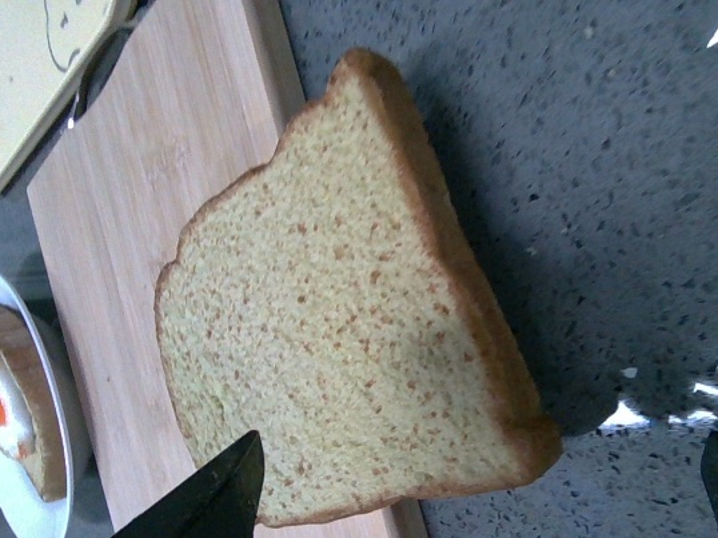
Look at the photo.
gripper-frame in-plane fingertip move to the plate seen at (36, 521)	Left: 27.5 cm and down: 22.5 cm.
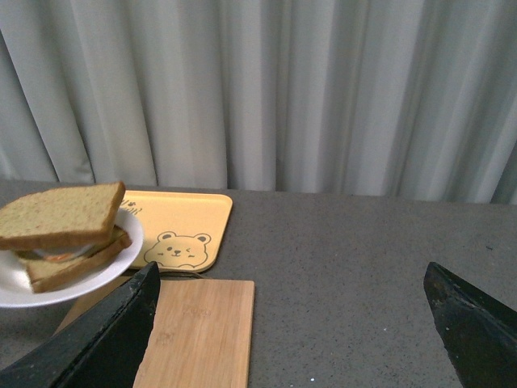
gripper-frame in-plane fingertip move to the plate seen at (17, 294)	Left: 27.8 cm and down: 20.1 cm.
